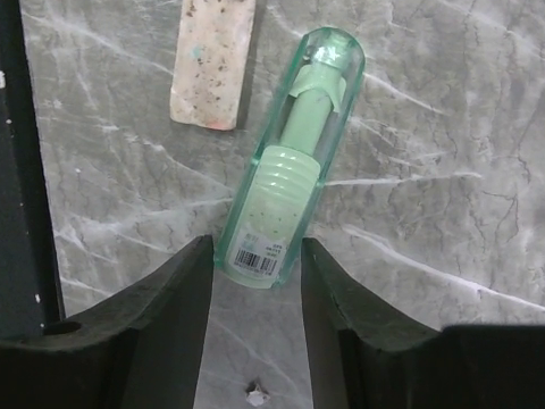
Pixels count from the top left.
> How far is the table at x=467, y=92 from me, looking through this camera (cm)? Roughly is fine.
14 cm
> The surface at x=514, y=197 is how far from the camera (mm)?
155 mm
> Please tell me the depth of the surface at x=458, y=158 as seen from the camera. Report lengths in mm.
150 mm
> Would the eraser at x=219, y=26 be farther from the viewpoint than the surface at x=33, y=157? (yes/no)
No
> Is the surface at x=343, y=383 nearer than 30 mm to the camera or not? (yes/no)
No
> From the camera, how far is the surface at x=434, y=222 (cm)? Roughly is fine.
16 cm
